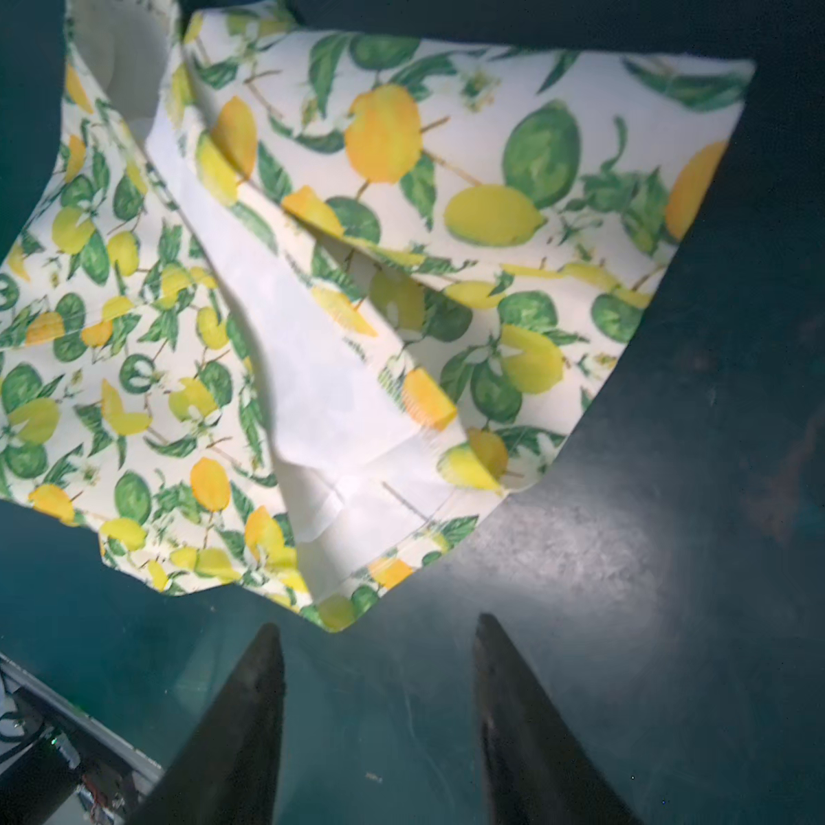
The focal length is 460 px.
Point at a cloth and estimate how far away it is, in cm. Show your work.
Pixel: (326, 282)
Opposite edges: (241, 585), (412, 38)
Span in pixels = sqrt((412 - 241)^2 + (585 - 38)^2) = 573 px
Actual span ≈ 20.6 cm
Depth = focal length * actual span / span in pixels = 460 * 20.6 / 573 = 16.5 cm
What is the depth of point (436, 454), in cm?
15.9
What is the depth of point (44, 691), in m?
0.516
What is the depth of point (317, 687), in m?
0.278
